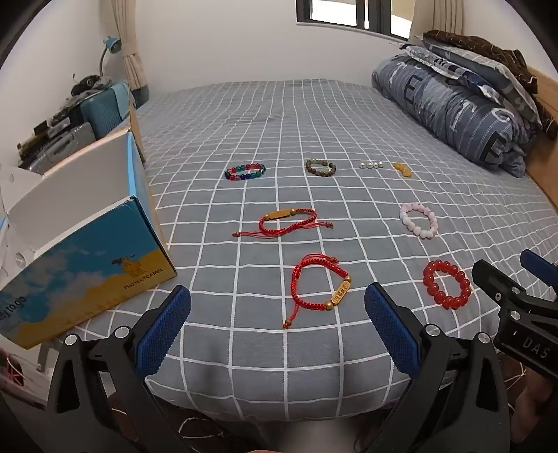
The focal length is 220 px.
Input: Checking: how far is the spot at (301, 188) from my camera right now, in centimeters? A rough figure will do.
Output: 33
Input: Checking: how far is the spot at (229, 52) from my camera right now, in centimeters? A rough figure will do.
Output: 87
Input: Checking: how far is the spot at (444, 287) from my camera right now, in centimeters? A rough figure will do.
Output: 19
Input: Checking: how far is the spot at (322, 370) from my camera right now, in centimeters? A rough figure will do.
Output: 15
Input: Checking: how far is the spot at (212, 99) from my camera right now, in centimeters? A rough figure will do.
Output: 86
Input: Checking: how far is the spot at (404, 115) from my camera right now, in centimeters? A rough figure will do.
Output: 77
